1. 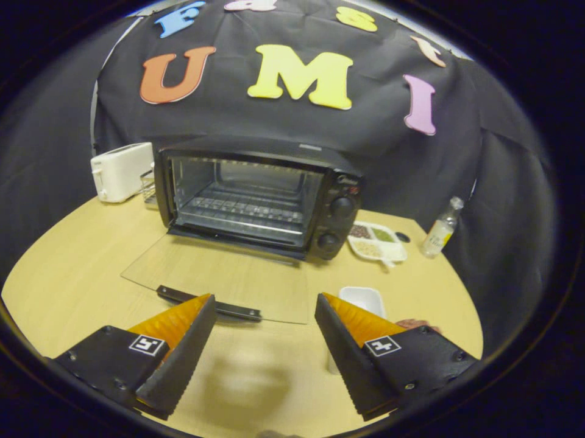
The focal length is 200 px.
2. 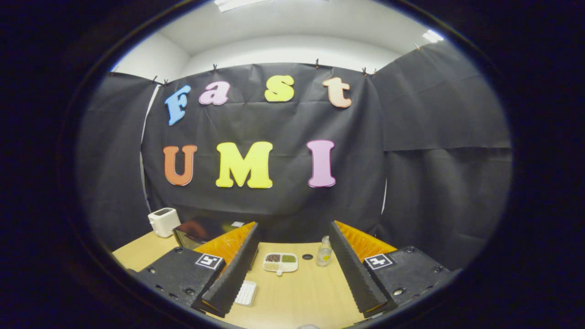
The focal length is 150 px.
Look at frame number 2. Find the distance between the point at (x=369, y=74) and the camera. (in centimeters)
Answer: 85.3 centimetres
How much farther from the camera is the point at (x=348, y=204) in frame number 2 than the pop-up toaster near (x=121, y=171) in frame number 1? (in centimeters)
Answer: 46.8 centimetres
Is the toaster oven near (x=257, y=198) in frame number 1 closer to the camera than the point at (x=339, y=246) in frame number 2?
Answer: no
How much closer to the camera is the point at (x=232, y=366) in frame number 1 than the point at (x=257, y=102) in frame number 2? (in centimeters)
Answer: 68.4 centimetres
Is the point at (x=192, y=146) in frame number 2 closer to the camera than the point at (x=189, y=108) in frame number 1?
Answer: no
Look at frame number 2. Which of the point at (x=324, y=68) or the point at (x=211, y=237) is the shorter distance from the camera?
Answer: the point at (x=211, y=237)
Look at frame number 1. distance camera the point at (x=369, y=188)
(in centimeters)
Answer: 70.6 centimetres
